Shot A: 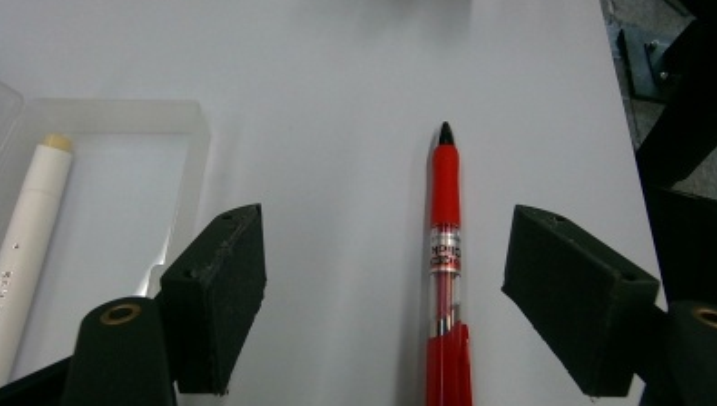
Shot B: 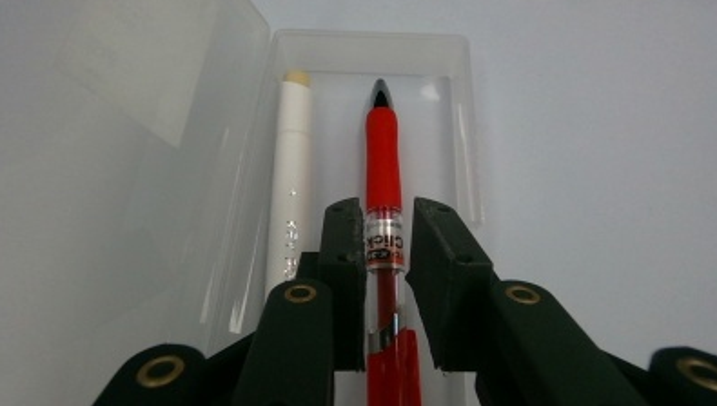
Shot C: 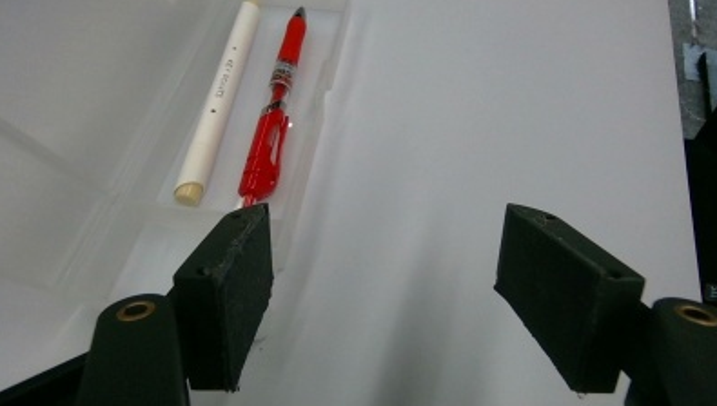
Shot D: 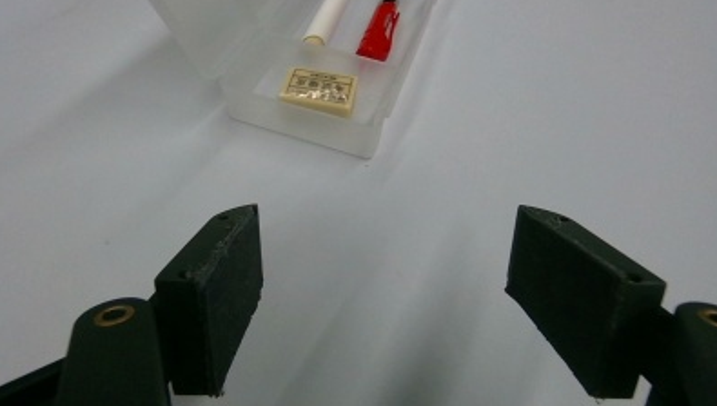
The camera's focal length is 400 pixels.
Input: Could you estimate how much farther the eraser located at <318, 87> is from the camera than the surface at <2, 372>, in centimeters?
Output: It's 5.7 cm deeper.
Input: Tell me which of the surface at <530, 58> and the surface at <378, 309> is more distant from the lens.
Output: That would be the surface at <530, 58>.
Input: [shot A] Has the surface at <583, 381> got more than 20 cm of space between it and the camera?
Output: No
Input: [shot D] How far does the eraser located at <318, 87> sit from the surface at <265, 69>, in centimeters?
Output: 4.3 cm
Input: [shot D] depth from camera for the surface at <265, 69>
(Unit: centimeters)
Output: The depth is 20.3 cm.
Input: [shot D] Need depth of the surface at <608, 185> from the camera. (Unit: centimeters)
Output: It's roughly 17.7 cm from the lens.
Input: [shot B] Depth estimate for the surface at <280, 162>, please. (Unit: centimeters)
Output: I'd say 13.3 cm.
